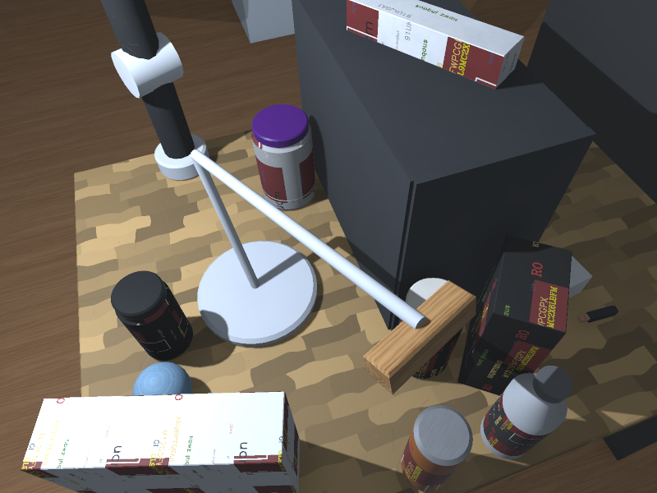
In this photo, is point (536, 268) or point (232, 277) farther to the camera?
point (232, 277)

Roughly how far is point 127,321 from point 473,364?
39.3cm

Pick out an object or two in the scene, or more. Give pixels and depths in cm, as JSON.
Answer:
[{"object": "box", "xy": [517, 315], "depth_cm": 44.4}, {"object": "bottle", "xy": [526, 412], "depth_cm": 44.4}]

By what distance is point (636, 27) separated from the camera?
2.444 ft

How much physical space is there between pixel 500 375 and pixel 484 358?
0.04 meters

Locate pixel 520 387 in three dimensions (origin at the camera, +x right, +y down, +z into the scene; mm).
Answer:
(182, 134, 453)

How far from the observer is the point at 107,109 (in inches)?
76.14

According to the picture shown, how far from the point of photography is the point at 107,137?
183.2cm

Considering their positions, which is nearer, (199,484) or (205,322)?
(199,484)

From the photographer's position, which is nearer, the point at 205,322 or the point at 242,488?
the point at 242,488

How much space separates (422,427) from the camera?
0.43 meters

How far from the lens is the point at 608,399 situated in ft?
1.88

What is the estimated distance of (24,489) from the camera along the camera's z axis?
3.635 feet

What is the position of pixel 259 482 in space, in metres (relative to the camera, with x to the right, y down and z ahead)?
(-0.067, 0.226, 0.457)

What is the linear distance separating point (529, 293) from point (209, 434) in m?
0.32

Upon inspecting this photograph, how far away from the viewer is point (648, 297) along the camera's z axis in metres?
0.65

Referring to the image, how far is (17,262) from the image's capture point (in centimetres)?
149.5

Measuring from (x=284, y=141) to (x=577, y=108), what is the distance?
60.6cm
